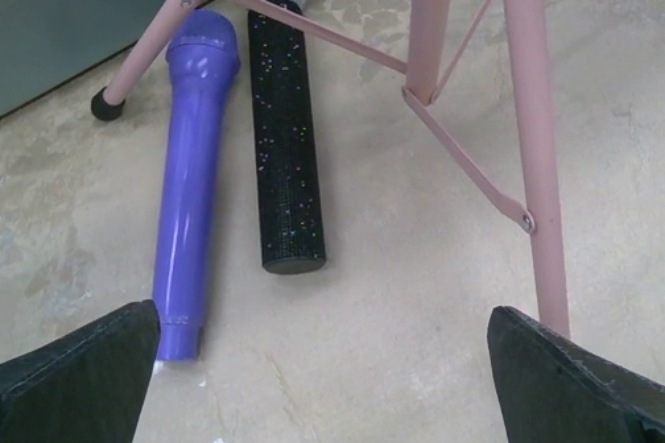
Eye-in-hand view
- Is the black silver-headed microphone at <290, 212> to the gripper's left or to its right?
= left
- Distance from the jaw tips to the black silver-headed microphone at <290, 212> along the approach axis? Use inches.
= 5.9
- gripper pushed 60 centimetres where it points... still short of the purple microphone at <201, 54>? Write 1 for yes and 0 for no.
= 0
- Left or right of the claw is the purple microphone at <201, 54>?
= left
